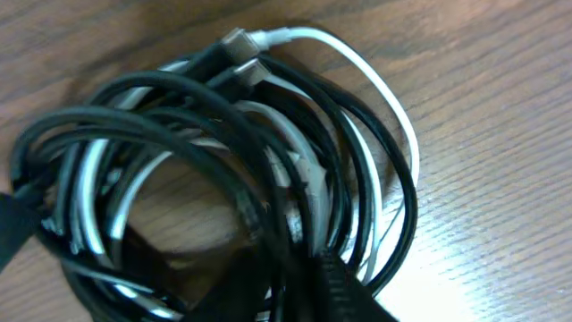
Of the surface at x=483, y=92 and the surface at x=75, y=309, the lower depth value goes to the surface at x=483, y=92.
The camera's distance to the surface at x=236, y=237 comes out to 12.2 centimetres.
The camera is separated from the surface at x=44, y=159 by 9.1 centimetres.
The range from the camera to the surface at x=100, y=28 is 10.4 centimetres.
